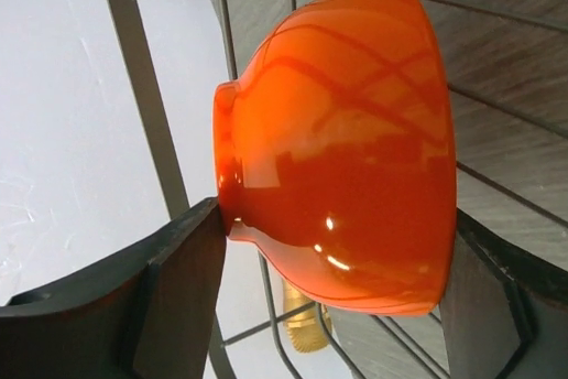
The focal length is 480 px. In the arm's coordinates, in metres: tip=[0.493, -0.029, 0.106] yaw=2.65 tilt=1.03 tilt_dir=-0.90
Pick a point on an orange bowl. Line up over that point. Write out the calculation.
Orange bowl: at (334, 144)
Where the gripper would land: (501, 138)
Error right in the picture ≈ 0.022 m, after correcting for the viewing angle (in raw pixels, the point is left of the landing spot)
Error up in the picture ≈ 0.037 m
Picture right, in the arm's axes = (cos(yaw), sin(yaw)) = (cos(2.65), sin(2.65)) = (-0.882, 0.472)
Picture up, in the arm's axes = (-sin(yaw), cos(yaw)) = (-0.472, -0.882)
Move = error right * picture right + error up * picture up = 0.022 * (-0.882, 0.472) + 0.037 * (-0.472, -0.882) = (-0.037, -0.022) m
New position = tip + move = (0.493, -0.029) + (-0.037, -0.022) = (0.456, -0.051) m
Distance to move = sqrt((-0.037)^2 + (-0.022)^2) = 0.043 m
Lined up already (within 0.02 m)? 0.043 >= 0.02, so no
